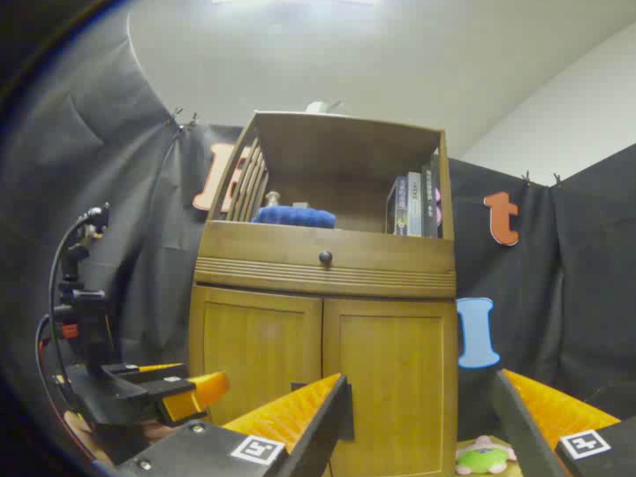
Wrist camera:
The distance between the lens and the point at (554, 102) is 135.0 centimeters.
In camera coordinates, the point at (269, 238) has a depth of 59.3 centimeters.
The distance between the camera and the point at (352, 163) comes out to 99.4 centimeters.
